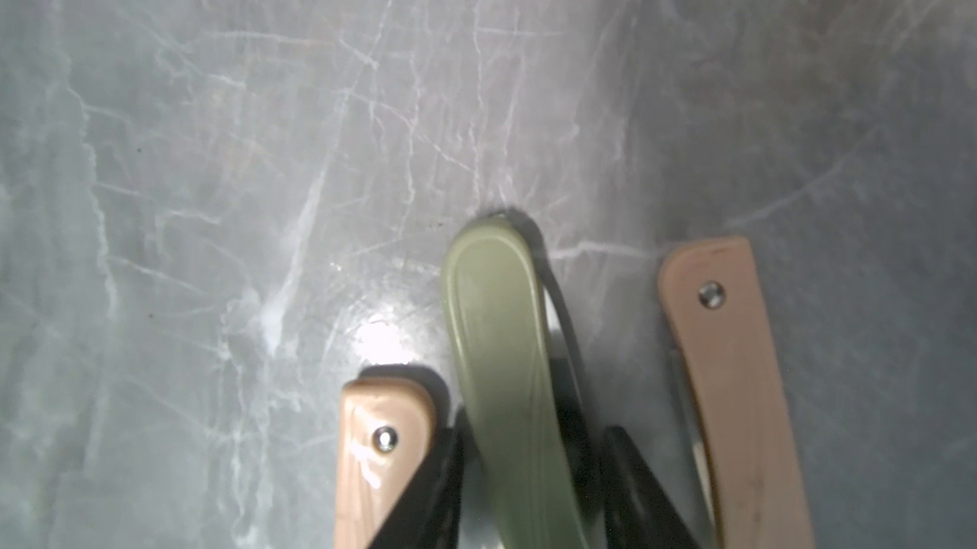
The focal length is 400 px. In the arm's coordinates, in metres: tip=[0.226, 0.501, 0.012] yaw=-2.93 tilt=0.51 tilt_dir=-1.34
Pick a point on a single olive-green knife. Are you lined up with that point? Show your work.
Single olive-green knife: at (506, 369)
Where the gripper would land: (521, 451)
Gap right in the picture ≈ -0.003 m
Gap up in the picture ≈ 0.021 m
Picture right, in the arm's axes = (cos(yaw), sin(yaw)) = (cos(-2.93), sin(-2.93)) = (-0.978, -0.210)
Picture up, in the arm's axes = (-sin(yaw), cos(yaw)) = (0.210, -0.978)
Move = gap right * picture right + gap up * picture up = -0.003 * (-0.978, -0.210) + 0.021 * (0.210, -0.978) = (0.007, -0.020) m
New position = tip + move = (0.226, 0.501) + (0.007, -0.020) = (0.233, 0.481) m
Length of the move = sqrt(0.007^2 + (-0.020)^2) = 0.021 m
Lined up (within 0.02 m)? 0.021 >= 0.02, so no
